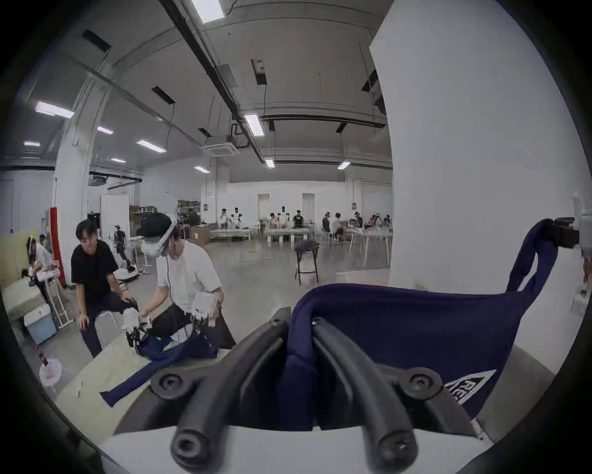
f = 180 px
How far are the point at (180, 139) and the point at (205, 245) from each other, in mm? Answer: Approximately 5270 mm.
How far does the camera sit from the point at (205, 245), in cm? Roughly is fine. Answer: About 661 cm.
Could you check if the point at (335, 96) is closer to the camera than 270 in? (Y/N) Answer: Y
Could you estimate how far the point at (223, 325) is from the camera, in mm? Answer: Roughly 1033 mm from the viewpoint.
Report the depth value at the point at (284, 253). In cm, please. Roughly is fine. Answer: I'd say 553 cm.
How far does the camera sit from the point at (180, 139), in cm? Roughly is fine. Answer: 622 cm or so.
